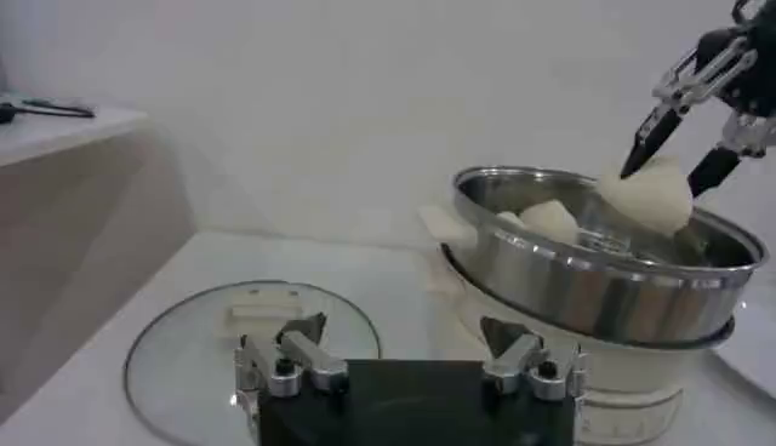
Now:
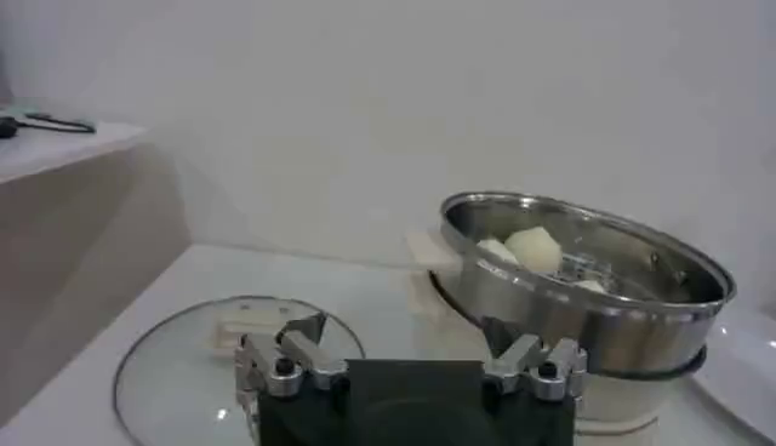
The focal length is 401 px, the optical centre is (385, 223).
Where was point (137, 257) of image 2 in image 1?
[143, 246]
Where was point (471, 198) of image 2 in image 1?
[483, 172]
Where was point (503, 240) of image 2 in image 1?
[519, 213]
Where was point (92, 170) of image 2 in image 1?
[94, 158]
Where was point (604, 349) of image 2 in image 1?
[628, 317]
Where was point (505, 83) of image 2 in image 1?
[513, 53]
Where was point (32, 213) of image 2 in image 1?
[36, 204]
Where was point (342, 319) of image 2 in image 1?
[353, 301]
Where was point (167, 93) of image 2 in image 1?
[167, 76]
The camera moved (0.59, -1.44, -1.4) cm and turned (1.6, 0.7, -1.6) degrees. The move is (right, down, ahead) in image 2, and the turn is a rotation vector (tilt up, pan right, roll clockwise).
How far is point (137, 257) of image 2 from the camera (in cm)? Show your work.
Match in image 1: (143, 246)
Lens distortion: small
With the camera's turn undone = (143, 246) rotated by (-1.6, -0.7, 1.6) degrees = (135, 251)
Parallax in y = 251 - 257 = -6 px, too small to triangulate
Depth by eye ≈ 79.0 cm
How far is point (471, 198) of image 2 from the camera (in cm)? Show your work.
Match in image 1: (483, 172)
Lens distortion: small
With the camera's turn undone = (483, 172) rotated by (-1.6, -0.7, 1.6) degrees = (479, 186)
Parallax in y = 186 - 198 = -12 px
Pixels from centre = 186 - 223 = -37 px
Depth = (focal length * move down - pixels from centre * move ahead) / parallax = (401 * (-1.44) - (-37) * (-1.4)) / (-12) = (-577.44 - 51.8) / (-12) = -629.24 / (-12) = 52.4 cm
